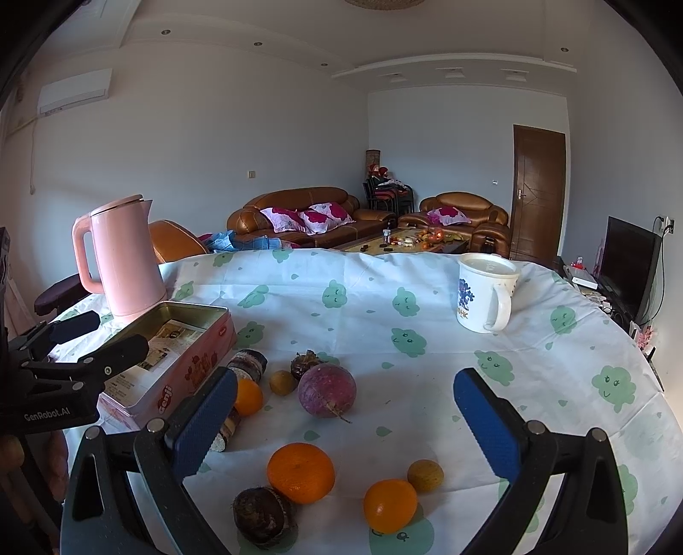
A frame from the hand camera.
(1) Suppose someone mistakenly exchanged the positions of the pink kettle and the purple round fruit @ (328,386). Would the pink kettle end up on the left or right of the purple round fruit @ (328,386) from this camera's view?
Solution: Right
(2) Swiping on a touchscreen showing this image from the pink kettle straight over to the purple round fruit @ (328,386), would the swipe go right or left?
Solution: Right
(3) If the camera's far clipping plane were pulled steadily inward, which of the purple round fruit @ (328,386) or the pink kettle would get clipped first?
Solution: The pink kettle
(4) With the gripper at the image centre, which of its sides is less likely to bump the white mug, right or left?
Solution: Left
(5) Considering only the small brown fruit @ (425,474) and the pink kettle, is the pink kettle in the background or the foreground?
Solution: The background
